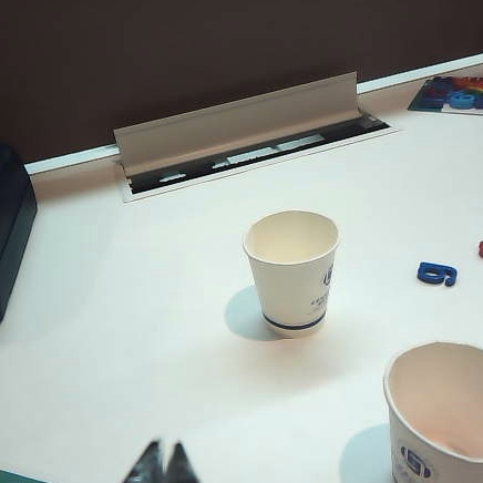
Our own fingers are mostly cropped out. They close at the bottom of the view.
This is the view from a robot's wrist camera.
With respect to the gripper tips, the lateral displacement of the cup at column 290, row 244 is 0.071 metres to the right.
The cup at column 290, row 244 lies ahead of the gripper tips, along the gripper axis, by 0.309 metres.
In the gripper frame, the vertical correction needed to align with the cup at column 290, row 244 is 0.110 metres down.
